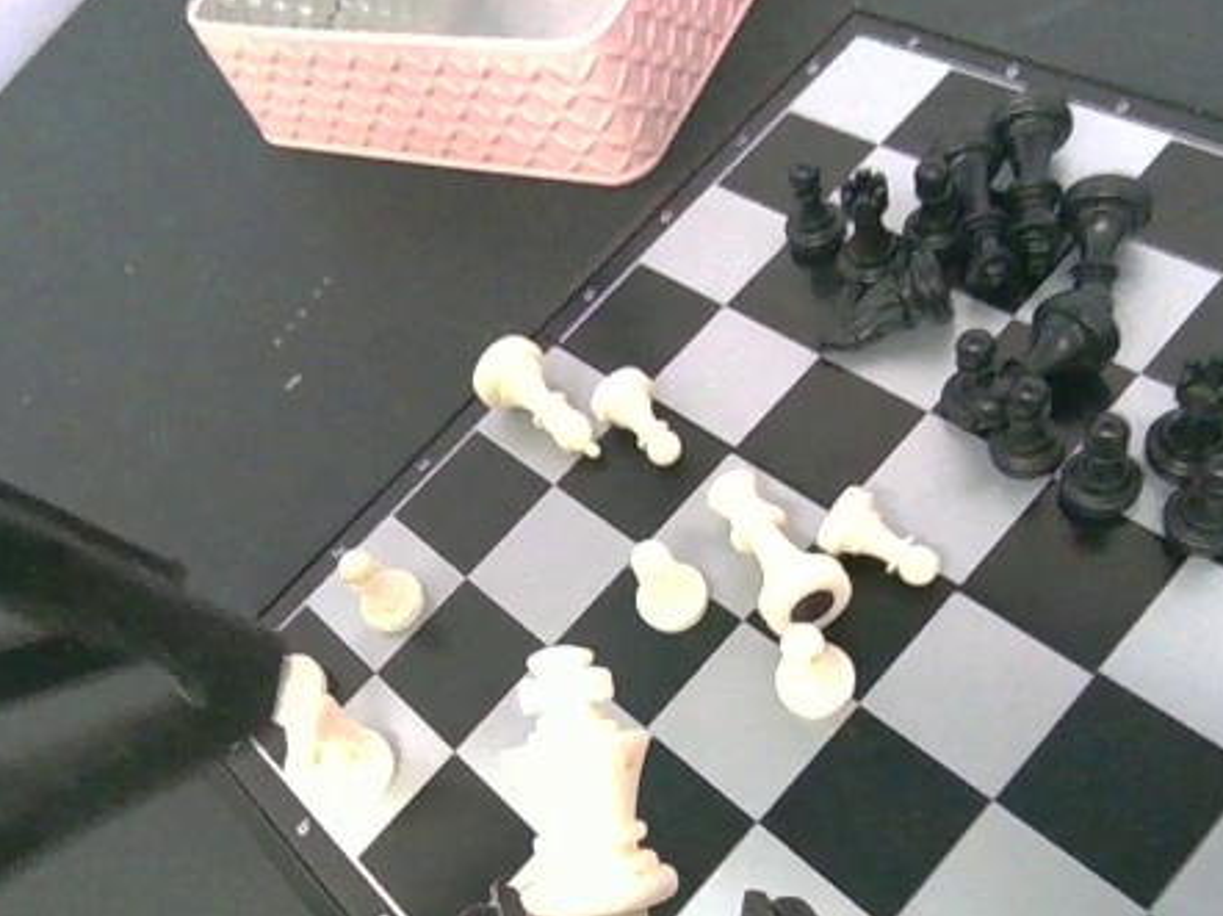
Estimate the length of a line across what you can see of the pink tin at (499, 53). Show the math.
Physical span ≈ 17.2 cm
Endpoints: (211, 53), (720, 53)
Span in the image = 720 - 211 = 509 px
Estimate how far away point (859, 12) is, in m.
0.314
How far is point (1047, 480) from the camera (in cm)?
22.7
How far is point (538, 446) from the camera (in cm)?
27.6
